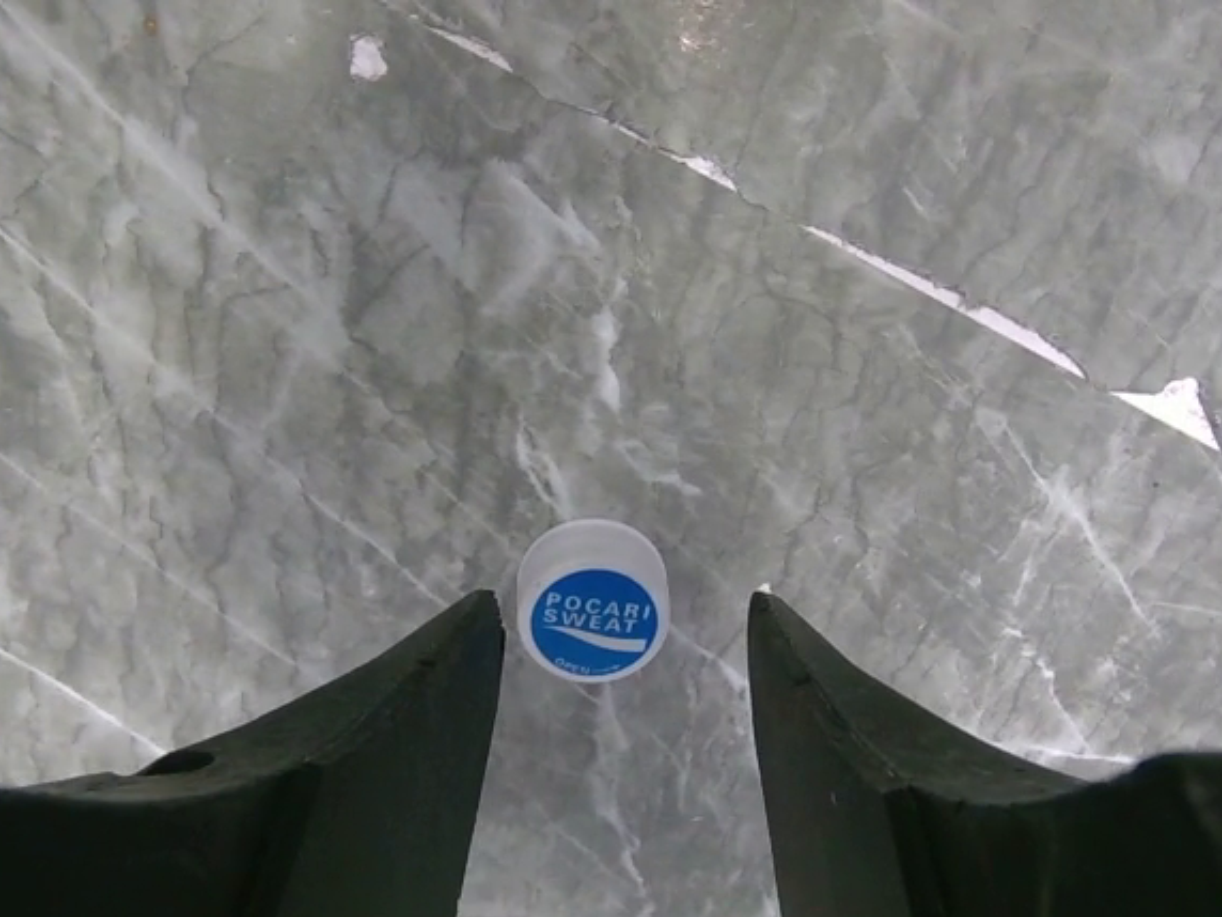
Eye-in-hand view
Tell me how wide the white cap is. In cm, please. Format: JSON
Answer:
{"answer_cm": 2.9}
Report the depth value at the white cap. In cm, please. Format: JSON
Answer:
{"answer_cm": 15.7}
